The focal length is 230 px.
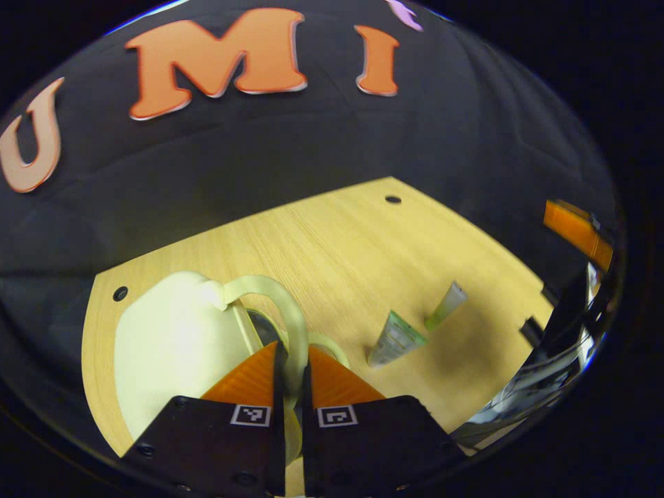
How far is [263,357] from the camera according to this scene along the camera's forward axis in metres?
0.107

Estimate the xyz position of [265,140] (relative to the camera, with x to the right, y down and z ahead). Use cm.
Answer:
(-14.1, -29.1, 44.1)

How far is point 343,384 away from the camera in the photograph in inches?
3.39

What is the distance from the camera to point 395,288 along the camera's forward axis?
39.6 cm

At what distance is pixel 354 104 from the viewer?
43.8cm

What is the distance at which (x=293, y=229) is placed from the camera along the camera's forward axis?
0.548 m

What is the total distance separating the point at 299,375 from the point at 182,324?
0.307 feet

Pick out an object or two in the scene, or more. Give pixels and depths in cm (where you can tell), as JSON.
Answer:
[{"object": "desk", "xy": [346, 256], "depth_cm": 46.9}, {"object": "suitcase", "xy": [167, 353]}, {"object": "wider tube", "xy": [395, 339]}]

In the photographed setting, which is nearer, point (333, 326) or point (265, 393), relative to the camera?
point (265, 393)

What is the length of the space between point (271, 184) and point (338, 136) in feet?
0.756

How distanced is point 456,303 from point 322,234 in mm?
352

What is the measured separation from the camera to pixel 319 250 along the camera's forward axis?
48.2cm

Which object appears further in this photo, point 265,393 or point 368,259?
point 368,259

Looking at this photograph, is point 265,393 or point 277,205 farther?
point 277,205

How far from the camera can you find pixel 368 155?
0.566 metres

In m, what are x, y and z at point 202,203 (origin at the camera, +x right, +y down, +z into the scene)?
(-0.316, -0.132, 0.469)

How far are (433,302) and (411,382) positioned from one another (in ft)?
0.555

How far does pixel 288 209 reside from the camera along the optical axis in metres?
0.634
